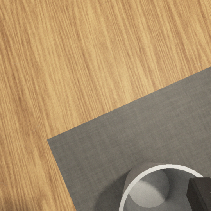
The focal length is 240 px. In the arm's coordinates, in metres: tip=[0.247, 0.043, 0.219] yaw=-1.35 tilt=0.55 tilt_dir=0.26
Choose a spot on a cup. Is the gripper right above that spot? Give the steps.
Cup: pixel (157, 188)
Where the gripper would land: (100, 152)
Gap right in the picture: about 0.067 m
Gap up in the picture: about -0.042 m
Picture right, in the arm's axes = (cos(yaw), sin(yaw)) = (cos(-1.35), sin(-1.35)) = (0.219, -0.976)
Picture up, in the arm's axes = (-sin(yaw), cos(yaw)) = (0.976, 0.219)
Move = gap right * picture right + gap up * picture up = 0.067 * (0.219, -0.976) + (-0.042) * (0.976, 0.219) = (-0.026, -0.075) m
Target = tip + move = (0.247, 0.043) + (-0.026, -0.075) = (0.221, -0.032) m
Length of the move = sqrt((-0.026)^2 + (-0.075)^2) = 0.079 m
Lined up (within 0.02 m)? 0.079 >= 0.02, so no
